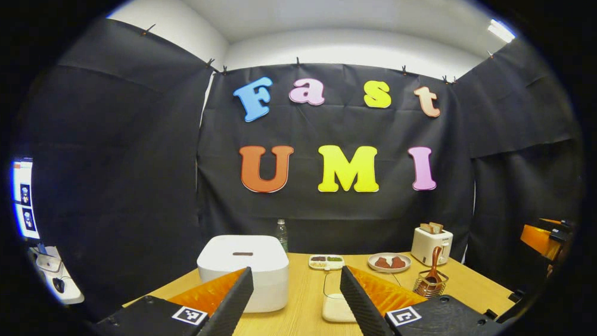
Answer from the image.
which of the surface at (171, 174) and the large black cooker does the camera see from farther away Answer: no large black cooker visible
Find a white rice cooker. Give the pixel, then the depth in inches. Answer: (266, 278), 13.2 inches
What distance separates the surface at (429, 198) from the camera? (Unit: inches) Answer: 35.8 inches
